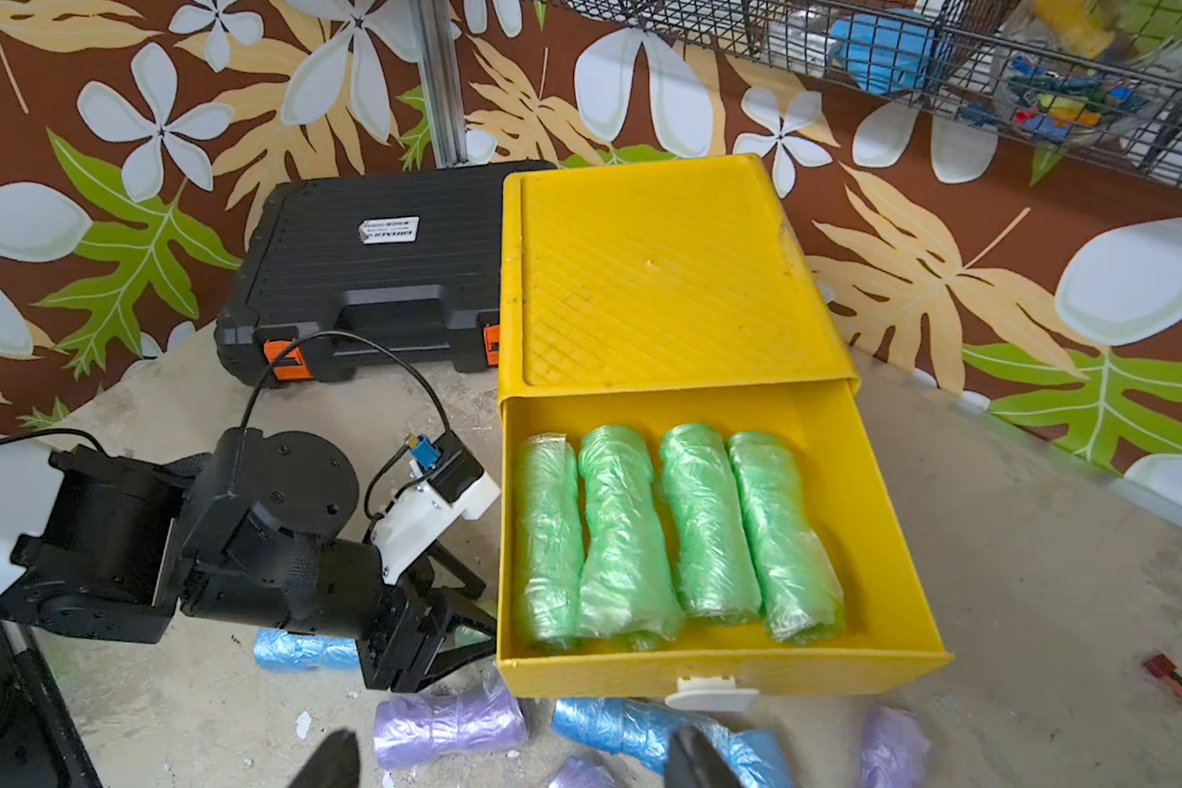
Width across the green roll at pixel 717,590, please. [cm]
Just about 3.3 cm.
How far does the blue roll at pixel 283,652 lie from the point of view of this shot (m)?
0.444 m from the camera.
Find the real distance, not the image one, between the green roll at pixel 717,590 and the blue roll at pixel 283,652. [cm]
Best guess: 32.8 cm.
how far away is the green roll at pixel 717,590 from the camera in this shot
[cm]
Approximately 28.3 cm.
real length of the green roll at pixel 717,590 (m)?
It measures roughly 0.100 m.
